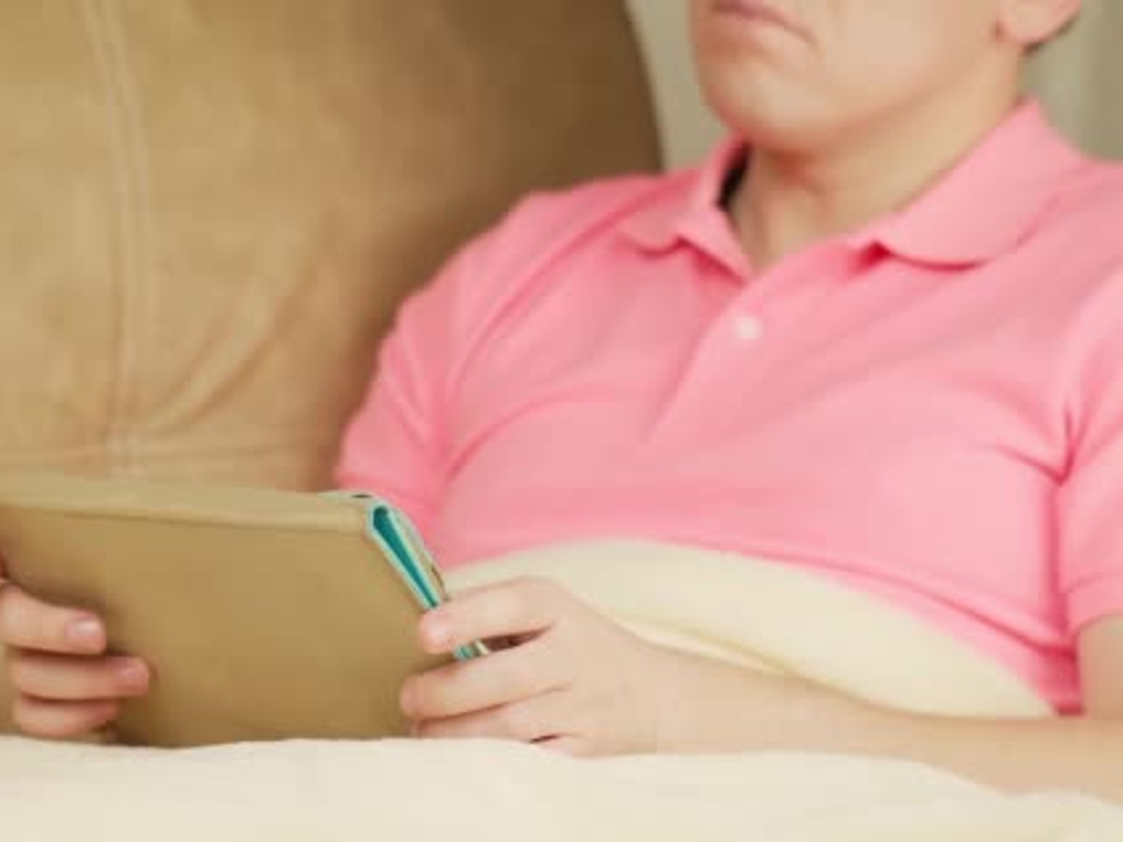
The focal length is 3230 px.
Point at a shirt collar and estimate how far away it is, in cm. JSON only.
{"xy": [909, 234], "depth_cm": 151.3}
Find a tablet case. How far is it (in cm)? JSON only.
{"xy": [226, 599], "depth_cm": 126.8}
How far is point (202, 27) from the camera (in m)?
1.681
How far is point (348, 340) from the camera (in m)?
1.740
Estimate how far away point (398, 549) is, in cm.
120.5
